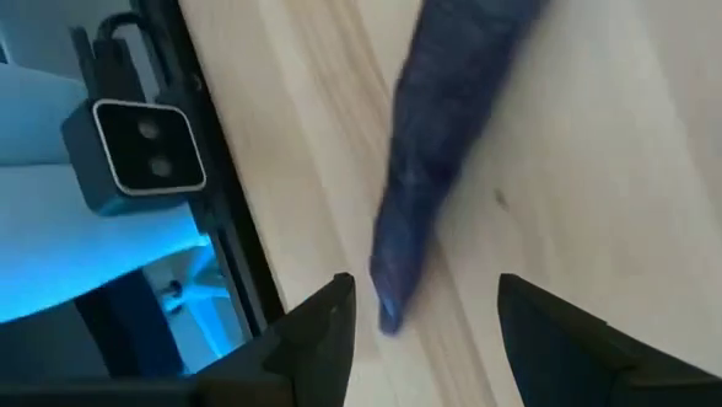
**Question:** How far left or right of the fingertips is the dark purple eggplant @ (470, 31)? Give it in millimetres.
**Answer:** 14 mm right

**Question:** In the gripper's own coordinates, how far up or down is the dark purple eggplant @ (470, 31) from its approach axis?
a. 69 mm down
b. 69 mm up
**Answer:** b

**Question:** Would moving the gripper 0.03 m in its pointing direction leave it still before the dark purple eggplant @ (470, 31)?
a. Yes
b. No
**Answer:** a

